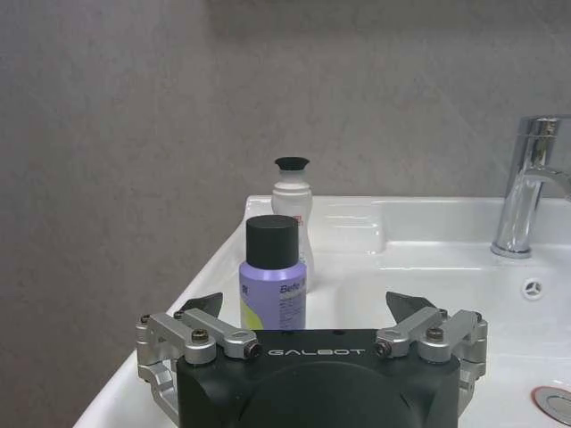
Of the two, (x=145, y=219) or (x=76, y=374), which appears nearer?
(x=145, y=219)

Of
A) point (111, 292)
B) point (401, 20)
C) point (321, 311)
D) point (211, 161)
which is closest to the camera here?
point (321, 311)

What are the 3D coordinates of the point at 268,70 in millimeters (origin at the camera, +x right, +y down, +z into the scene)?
(-27, -226, 533)

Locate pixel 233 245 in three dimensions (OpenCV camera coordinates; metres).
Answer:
(-0.065, 0.033, 0.427)

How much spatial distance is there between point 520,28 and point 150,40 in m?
0.544

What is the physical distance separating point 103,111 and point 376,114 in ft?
1.463

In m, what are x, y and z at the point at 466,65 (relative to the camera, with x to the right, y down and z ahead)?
(0.261, -0.223, 0.505)

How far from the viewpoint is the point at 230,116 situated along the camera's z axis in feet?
1.827

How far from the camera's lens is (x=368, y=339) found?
14.1 cm

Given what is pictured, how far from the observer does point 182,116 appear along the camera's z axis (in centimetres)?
56.5

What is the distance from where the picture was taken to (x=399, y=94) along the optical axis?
0.524m

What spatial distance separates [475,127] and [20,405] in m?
1.060

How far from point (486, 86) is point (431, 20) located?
0.125m

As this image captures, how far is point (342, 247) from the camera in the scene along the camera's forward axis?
0.511 metres

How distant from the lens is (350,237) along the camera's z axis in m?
0.521

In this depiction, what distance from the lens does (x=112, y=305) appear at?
0.676 metres

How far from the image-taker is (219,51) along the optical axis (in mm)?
533

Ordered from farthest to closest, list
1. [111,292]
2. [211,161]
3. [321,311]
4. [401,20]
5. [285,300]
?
[111,292], [211,161], [401,20], [321,311], [285,300]

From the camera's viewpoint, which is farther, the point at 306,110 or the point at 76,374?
the point at 76,374

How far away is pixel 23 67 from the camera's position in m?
0.572

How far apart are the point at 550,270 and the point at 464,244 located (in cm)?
11.2

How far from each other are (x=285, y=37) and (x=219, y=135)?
0.180 metres

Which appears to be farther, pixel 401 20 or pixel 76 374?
pixel 76 374
